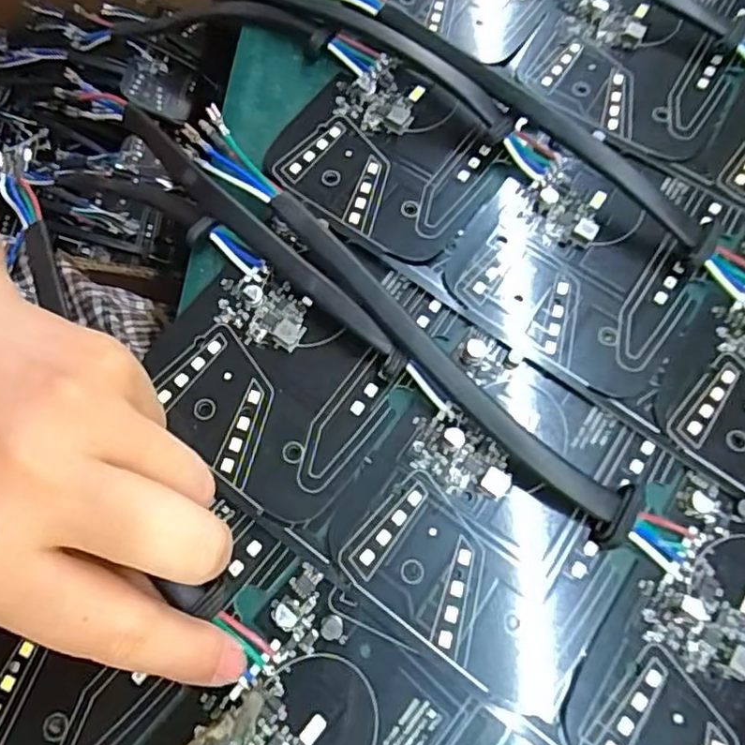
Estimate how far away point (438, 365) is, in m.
0.204
